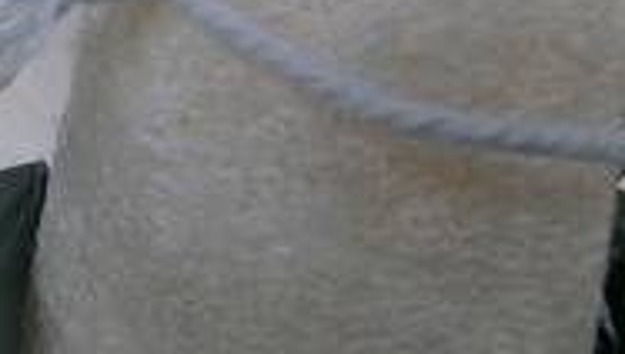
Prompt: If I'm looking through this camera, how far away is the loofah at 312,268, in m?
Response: Looks like 0.064 m.

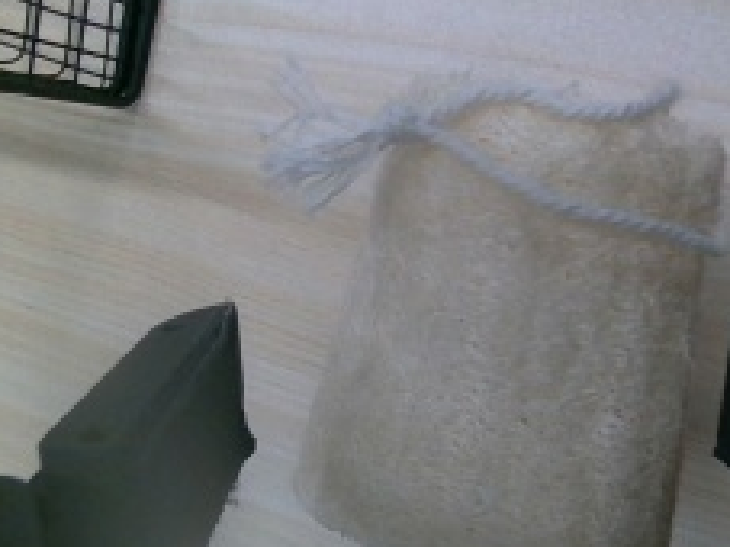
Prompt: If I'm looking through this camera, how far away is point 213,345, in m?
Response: Looks like 0.089 m.

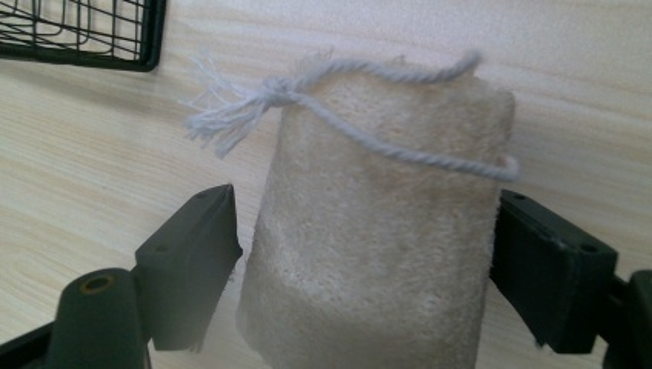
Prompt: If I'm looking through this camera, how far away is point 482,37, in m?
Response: Looks like 0.107 m.

